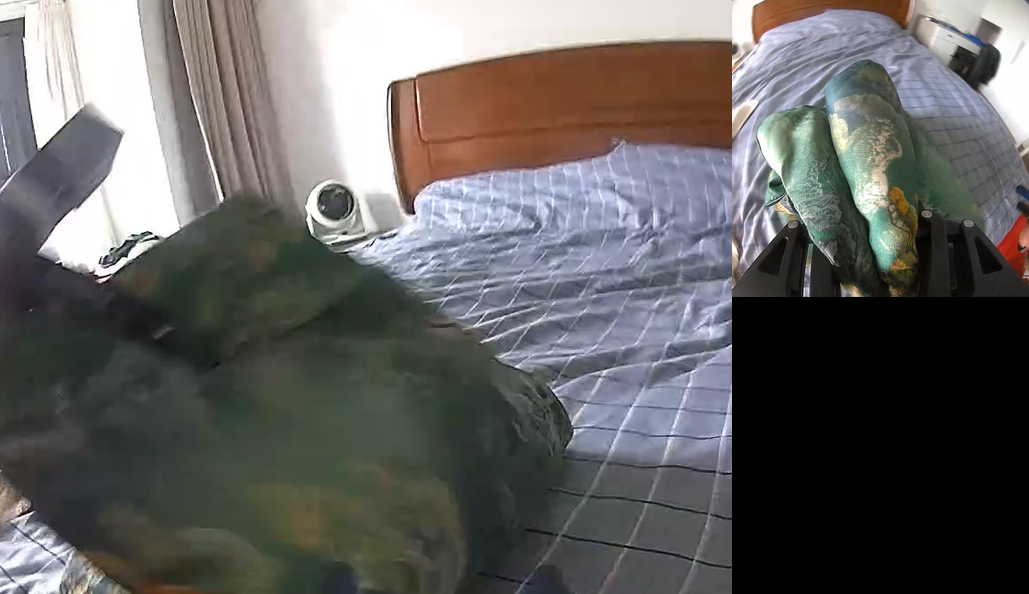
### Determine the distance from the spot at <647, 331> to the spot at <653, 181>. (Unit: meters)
0.86 meters.

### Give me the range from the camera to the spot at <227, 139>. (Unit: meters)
2.38 meters.

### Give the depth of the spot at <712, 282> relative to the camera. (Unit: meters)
0.77 meters.

